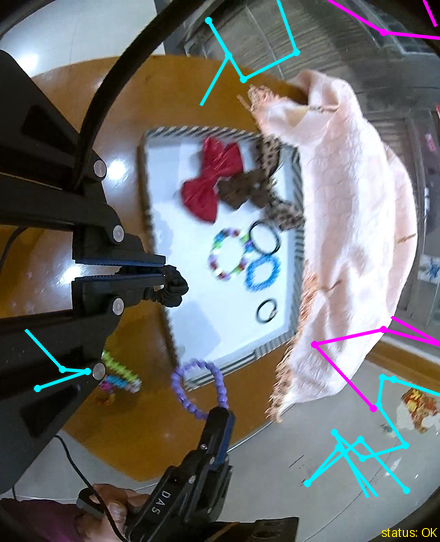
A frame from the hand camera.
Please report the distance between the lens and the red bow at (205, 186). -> 22 centimetres
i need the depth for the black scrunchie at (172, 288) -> 13 centimetres
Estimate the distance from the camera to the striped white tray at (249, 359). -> 31 centimetres
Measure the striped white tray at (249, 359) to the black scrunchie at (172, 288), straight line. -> 24 centimetres
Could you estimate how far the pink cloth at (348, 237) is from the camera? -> 30 centimetres
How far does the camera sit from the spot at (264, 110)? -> 25 centimetres
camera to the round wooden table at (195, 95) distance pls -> 21 centimetres
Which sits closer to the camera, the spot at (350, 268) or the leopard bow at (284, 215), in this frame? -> The leopard bow at (284, 215)
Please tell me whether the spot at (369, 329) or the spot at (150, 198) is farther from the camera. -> The spot at (369, 329)
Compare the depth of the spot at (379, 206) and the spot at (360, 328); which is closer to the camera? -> The spot at (379, 206)
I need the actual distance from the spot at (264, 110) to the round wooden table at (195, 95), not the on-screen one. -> 11 centimetres
